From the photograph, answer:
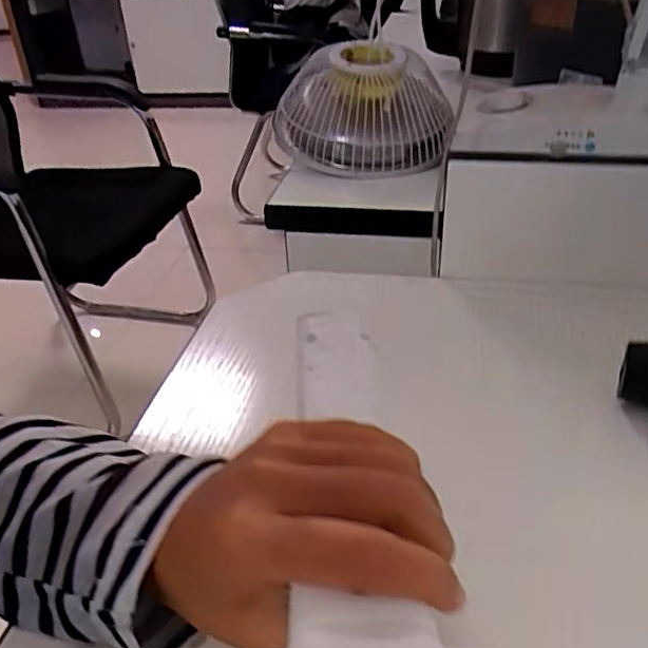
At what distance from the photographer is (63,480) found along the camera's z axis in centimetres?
26.4

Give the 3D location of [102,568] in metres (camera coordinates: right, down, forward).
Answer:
(-0.079, 0.087, 0.234)

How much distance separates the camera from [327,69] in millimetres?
702

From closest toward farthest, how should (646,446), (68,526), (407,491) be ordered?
1. (407,491)
2. (68,526)
3. (646,446)

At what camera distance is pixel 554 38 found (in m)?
0.723

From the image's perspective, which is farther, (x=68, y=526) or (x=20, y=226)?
(x=20, y=226)

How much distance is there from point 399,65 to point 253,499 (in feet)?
1.971

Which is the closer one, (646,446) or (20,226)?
(646,446)

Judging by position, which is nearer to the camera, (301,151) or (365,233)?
(365,233)

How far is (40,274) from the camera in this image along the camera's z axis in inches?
50.29

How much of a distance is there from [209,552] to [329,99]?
2.052ft

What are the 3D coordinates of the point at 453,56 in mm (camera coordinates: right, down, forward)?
(205, -423, 1050)

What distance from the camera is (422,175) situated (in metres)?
0.678

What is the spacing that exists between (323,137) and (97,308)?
1.525m

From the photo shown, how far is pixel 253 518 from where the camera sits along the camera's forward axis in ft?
0.624

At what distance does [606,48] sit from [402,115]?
27.4 cm

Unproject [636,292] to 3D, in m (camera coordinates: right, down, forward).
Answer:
(0.221, -0.022, 0.464)

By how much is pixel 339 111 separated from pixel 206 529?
2.040 ft

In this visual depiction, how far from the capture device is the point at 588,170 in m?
0.430

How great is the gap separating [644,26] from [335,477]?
0.549 meters

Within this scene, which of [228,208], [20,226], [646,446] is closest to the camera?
[646,446]

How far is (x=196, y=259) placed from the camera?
196.5 cm

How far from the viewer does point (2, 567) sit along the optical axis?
0.865ft
